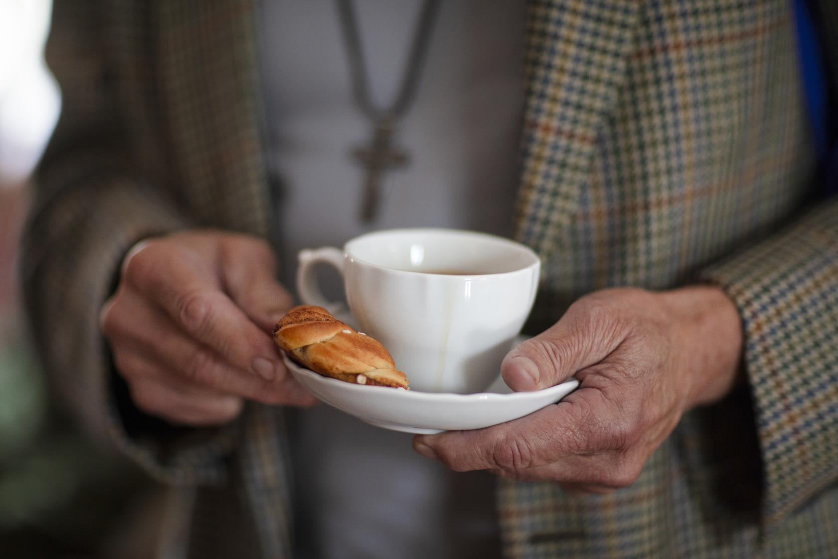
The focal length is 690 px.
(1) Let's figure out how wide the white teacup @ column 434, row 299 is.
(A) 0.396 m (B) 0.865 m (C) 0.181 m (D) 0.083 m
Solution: D
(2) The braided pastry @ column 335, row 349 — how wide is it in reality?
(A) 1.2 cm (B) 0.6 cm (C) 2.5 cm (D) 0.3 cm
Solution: C
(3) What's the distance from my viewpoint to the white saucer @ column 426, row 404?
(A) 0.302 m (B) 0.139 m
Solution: A
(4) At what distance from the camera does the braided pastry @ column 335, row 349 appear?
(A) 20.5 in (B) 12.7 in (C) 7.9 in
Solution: B
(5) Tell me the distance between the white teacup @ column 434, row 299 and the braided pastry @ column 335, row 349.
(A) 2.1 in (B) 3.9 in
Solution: A
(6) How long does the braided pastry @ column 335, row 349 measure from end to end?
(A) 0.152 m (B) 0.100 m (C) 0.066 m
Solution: C
